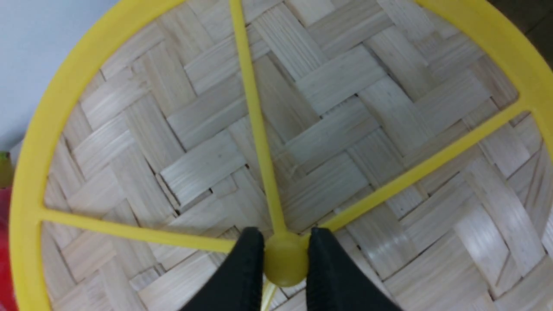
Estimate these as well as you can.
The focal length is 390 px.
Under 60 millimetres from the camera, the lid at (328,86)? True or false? False
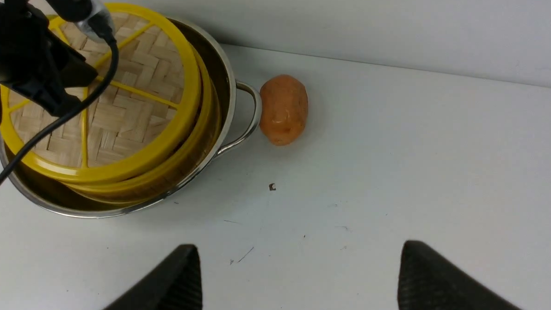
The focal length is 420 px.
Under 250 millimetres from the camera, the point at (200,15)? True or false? False
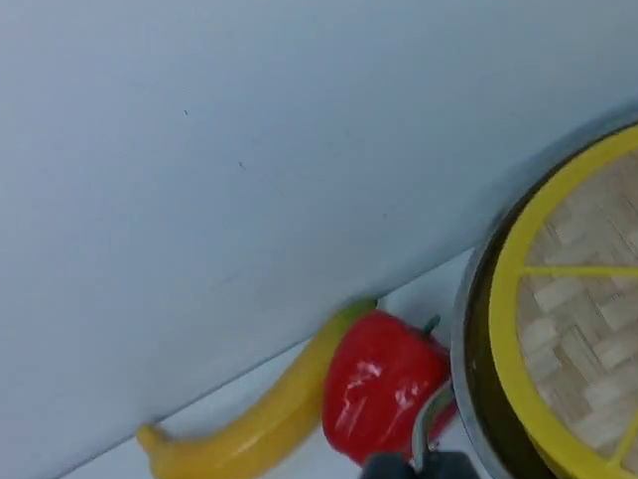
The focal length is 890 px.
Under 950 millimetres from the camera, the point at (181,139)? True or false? True
